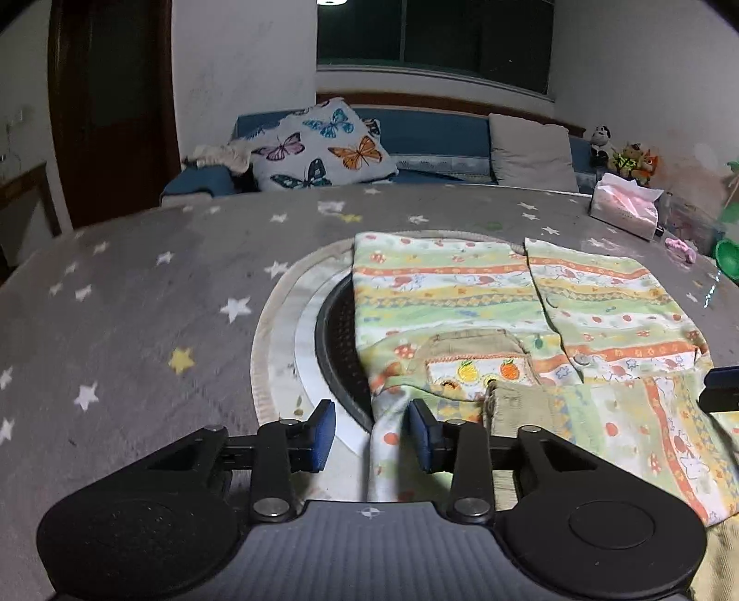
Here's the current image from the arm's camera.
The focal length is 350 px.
From where this photo was taken, how far away is the point at (425, 455)? Roughly is fine.
102 millimeters

From where this photo was taken, how far away is the point at (223, 218)? Roughly is fine.
373 millimeters

From where this photo was taken, how far away is the point at (477, 147)? Roughly is fine.
1719 millimeters

From where this photo was taken, how far away is the point at (347, 485)? Roughly is fine.
142 millimeters

From where this photo was taken, how far away is the point at (519, 112)? Roughly is fine.
2141 millimeters

From where this photo was taken, how far away is the point at (99, 429)? Roughly is fine.
145 millimeters

